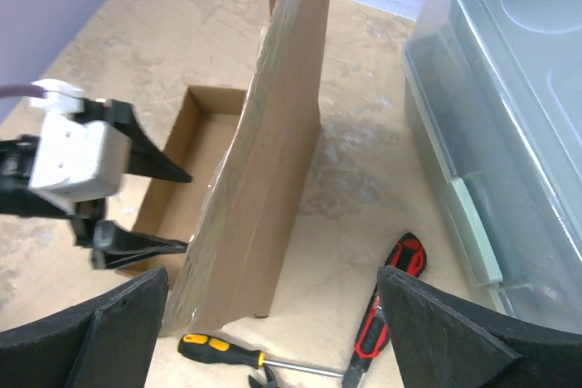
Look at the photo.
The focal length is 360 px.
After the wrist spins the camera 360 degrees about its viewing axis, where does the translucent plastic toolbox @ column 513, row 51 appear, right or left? Right.
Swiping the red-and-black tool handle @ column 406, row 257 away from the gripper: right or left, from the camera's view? Right.
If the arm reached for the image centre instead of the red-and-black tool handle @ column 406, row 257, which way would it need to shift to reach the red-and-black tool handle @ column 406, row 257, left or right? Right.
